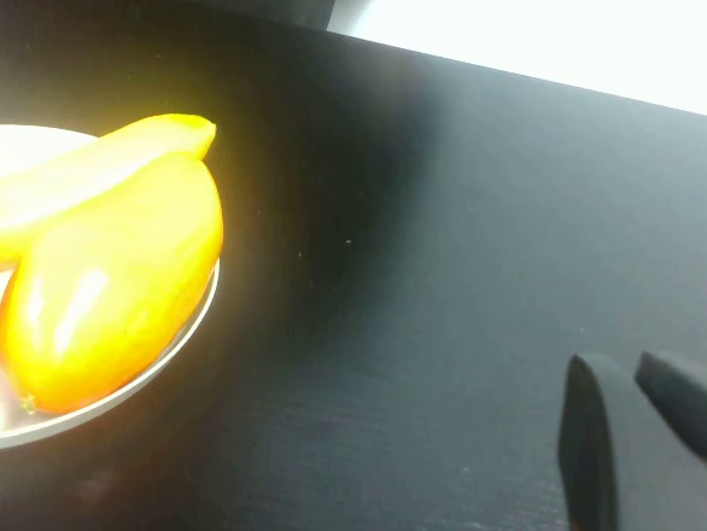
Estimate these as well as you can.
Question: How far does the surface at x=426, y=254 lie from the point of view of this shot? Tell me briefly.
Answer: 0.396m from the camera.

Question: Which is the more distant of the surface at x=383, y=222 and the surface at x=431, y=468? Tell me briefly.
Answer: The surface at x=383, y=222 is the farther one.

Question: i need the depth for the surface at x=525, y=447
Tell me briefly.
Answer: Around 0.314m.

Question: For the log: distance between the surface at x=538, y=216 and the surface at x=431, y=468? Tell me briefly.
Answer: They're about 0.199m apart.

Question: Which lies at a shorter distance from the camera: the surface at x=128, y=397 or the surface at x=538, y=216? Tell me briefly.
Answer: That's the surface at x=128, y=397.

